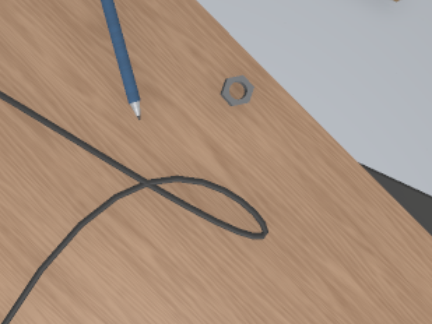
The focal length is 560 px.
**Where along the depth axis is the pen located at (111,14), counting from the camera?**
Around 0.368m

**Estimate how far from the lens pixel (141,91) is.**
Around 0.384m

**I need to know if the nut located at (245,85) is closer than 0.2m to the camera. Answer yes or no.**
No

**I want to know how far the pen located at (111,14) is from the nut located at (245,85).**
Around 0.103m

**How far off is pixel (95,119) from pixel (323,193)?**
Around 0.167m

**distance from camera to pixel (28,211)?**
Around 0.378m

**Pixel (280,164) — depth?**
Around 0.402m

